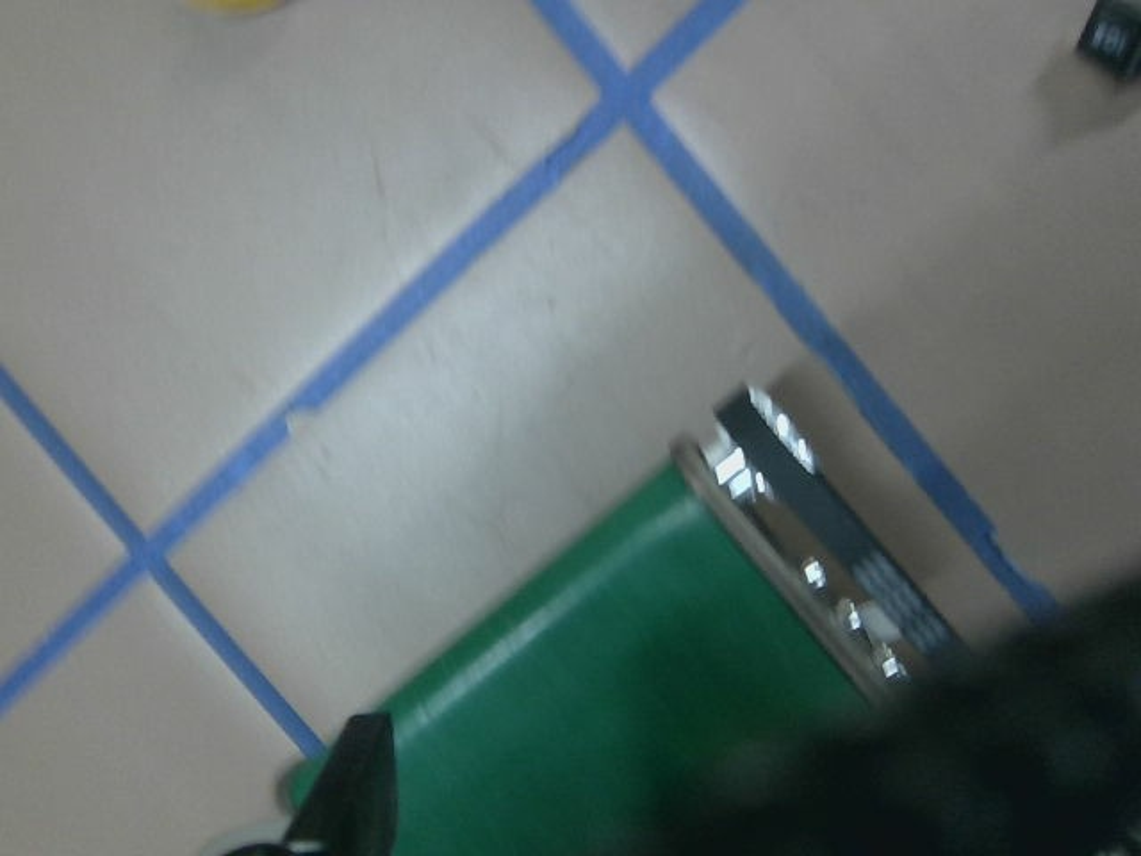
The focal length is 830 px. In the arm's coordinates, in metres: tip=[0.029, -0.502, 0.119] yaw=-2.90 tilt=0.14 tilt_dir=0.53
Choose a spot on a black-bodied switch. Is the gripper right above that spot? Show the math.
Black-bodied switch: pixel (1111, 36)
Where the gripper would land: (659, 583)
Gap right in the image ≈ 0.128 m
Gap up in the image ≈ 0.154 m
Image right, in the arm's axes = (cos(yaw), sin(yaw)) = (cos(-2.90), sin(-2.90)) = (-0.971, -0.239)
Image up, in the arm's axes = (-sin(yaw), cos(yaw)) = (0.239, -0.971)
Move = gap right * image right + gap up * image up = 0.128 * (-0.971, -0.239) + 0.154 * (0.239, -0.971) = (-0.087, -0.180) m
Target = tip + move = (0.029, -0.502) + (-0.087, -0.180) = (-0.058, -0.682) m
Distance to move = sqrt((-0.087)^2 + (-0.180)^2) = 0.200 m
Lined up (within 0.02 m)? 0.200 >= 0.02, so no
